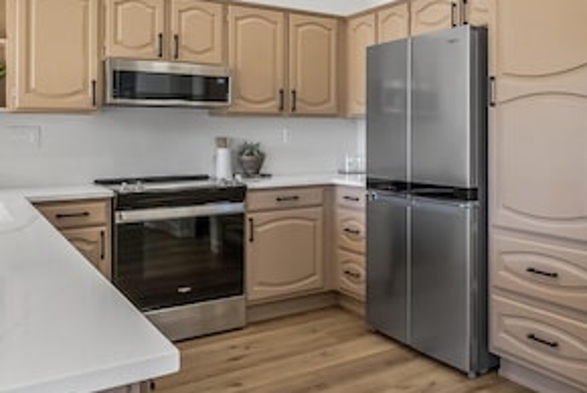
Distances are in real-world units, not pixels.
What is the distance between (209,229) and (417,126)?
141 cm

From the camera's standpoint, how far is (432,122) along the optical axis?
3.06 m

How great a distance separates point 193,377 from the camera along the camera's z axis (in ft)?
10.5

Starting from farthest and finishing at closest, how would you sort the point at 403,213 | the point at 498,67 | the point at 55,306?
the point at 403,213, the point at 498,67, the point at 55,306

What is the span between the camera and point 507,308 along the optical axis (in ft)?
9.23

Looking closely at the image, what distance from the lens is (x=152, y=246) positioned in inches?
143

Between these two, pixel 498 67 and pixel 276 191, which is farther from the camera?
pixel 276 191

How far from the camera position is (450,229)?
3.00 m

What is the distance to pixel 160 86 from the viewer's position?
378cm

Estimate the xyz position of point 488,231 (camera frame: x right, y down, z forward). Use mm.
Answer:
(968, 173, 2892)

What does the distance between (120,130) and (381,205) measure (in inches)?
69.9

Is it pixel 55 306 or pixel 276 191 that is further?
pixel 276 191

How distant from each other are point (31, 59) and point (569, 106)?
114 inches

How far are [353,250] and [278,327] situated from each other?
0.66 metres

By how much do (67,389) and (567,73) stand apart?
2236 millimetres

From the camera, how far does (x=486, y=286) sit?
296 cm

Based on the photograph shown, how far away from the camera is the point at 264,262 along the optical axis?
3957 millimetres

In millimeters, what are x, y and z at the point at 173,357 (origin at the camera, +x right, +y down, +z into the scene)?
(-158, 217, 897)

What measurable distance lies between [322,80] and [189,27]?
102 cm

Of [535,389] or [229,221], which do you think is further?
[229,221]

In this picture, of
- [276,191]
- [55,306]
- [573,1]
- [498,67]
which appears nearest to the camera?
[55,306]

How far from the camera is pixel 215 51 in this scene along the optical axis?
4017 millimetres

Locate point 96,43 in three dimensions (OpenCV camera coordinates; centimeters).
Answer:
(-113, -91, 371)
